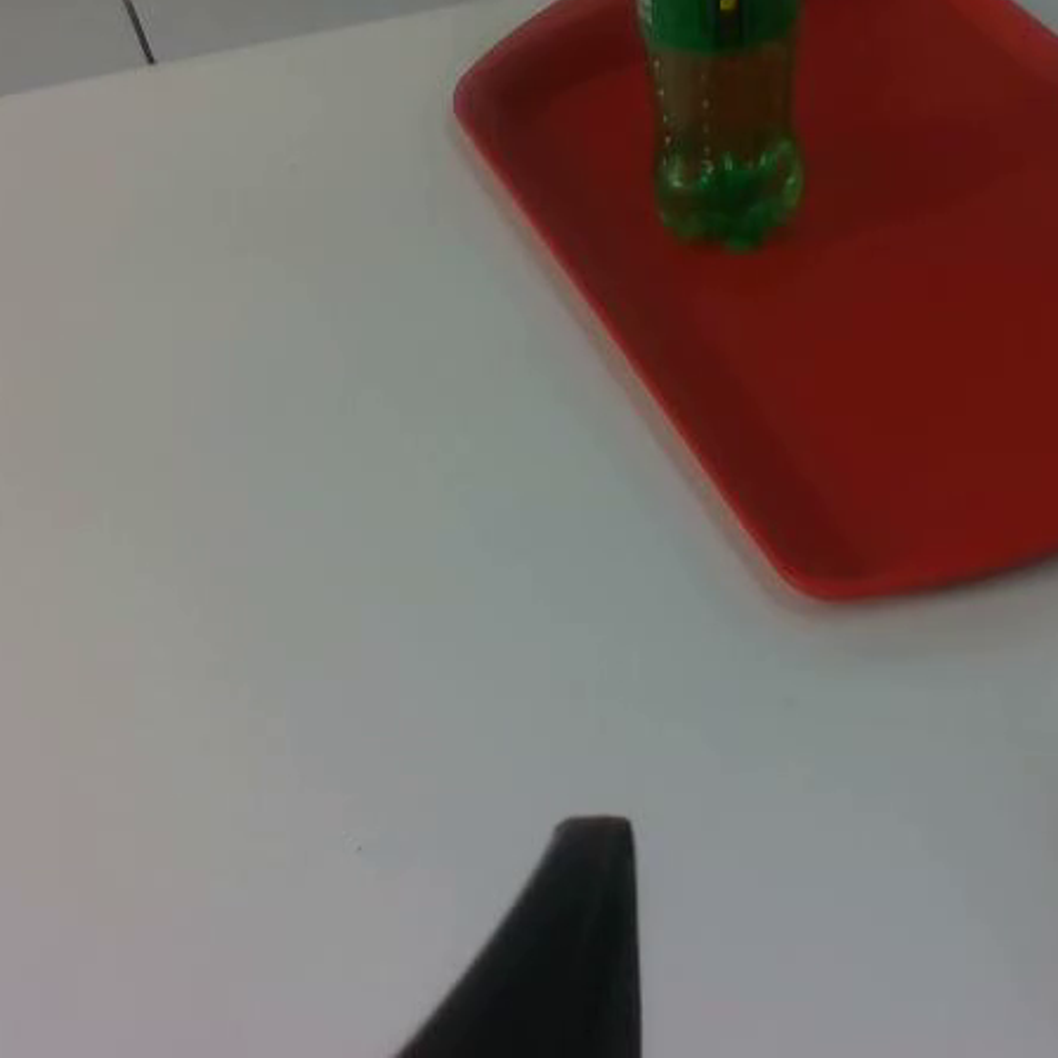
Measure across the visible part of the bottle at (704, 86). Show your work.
Physical size ≈ 5.3 cm
Opposite edges: (652, 86), (792, 86)
Size in pixels = 792 − 652 = 140 px
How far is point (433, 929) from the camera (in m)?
0.42
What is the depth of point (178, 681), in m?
0.48
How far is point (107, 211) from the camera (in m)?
0.63
